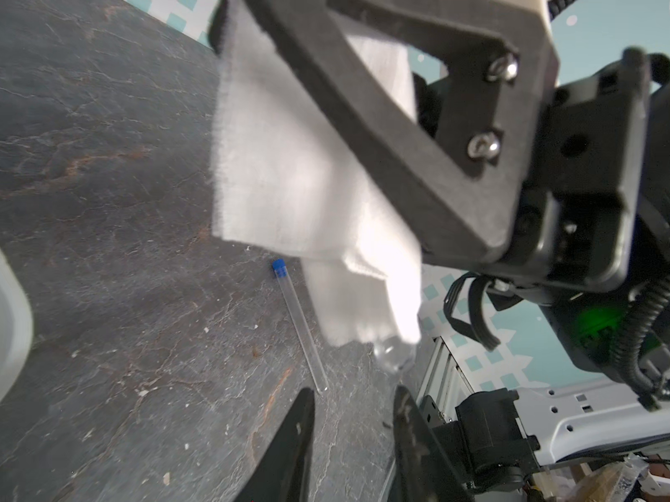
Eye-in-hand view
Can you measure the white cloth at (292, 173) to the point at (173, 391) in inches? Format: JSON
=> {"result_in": 8.7}
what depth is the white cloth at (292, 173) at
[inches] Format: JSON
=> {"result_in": 2.6}
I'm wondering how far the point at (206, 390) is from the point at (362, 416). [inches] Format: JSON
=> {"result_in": 7.8}
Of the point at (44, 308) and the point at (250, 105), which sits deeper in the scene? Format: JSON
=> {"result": "point at (44, 308)"}
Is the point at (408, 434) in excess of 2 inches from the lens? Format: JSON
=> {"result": true}
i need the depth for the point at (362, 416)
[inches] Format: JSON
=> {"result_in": 13.7}
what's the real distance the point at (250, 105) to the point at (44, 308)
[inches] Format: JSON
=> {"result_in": 8.7}
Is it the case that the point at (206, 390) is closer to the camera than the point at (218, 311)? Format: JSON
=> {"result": true}
